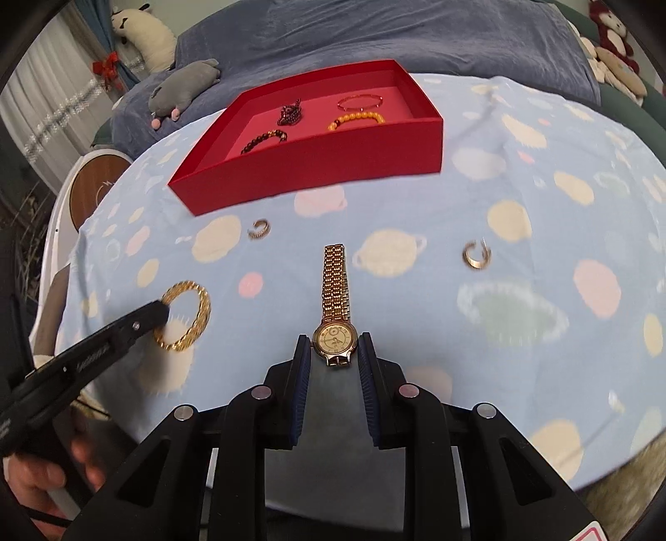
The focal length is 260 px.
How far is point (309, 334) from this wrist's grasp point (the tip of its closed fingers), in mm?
21

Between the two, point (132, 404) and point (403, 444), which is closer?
point (403, 444)

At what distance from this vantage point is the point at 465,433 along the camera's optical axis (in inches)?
2.43

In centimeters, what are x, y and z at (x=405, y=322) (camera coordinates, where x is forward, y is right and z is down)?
(13.3, 3.7, 2.2)

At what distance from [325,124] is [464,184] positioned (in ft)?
0.609

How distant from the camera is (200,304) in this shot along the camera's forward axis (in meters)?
0.173

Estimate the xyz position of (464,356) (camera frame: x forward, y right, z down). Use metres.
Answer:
(0.115, 0.066, 0.039)

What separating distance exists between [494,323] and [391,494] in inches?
4.03

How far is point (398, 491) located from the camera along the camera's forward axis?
8.9 cm

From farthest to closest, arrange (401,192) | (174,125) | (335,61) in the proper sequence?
(174,125)
(335,61)
(401,192)

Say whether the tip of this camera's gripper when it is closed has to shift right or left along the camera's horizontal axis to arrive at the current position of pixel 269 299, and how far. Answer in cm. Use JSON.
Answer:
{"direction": "left", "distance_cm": 4.3}

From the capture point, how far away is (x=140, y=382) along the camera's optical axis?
0.150 metres

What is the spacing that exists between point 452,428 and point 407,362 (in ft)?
0.190

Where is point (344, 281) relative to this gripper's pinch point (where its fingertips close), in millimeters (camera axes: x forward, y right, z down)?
(21, 5, -35)

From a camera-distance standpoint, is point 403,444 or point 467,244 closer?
point 403,444

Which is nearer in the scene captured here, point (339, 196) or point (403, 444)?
point (403, 444)

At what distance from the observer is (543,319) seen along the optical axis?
110 millimetres

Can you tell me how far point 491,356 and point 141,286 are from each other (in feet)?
0.948

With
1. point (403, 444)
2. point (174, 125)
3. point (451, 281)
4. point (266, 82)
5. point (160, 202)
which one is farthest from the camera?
point (174, 125)

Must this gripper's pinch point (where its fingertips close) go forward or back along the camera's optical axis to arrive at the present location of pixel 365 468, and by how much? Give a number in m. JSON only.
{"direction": "back", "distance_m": 0.030}

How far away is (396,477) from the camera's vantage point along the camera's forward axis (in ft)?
0.304

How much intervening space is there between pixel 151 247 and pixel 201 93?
3.821ft

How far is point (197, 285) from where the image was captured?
0.601 feet

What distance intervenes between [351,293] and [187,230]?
184 millimetres

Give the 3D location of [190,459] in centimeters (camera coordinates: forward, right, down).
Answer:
(4.9, -3.9, 4.9)

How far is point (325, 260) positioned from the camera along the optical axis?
0.162 metres

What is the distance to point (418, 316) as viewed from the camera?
132 millimetres
